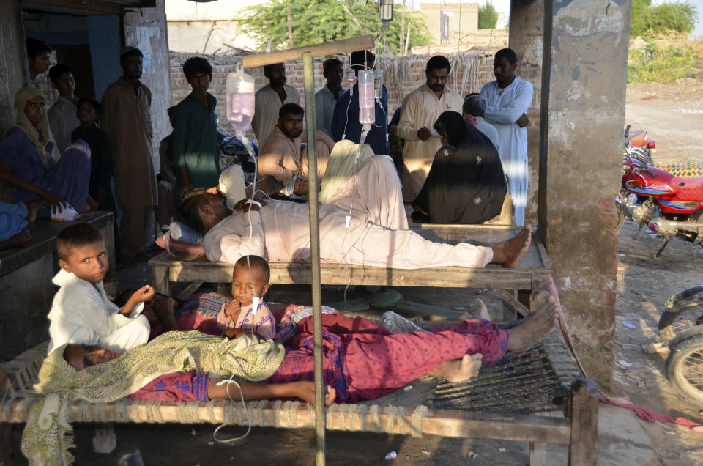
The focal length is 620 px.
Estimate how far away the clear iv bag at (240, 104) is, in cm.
247.7
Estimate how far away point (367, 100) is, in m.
3.912
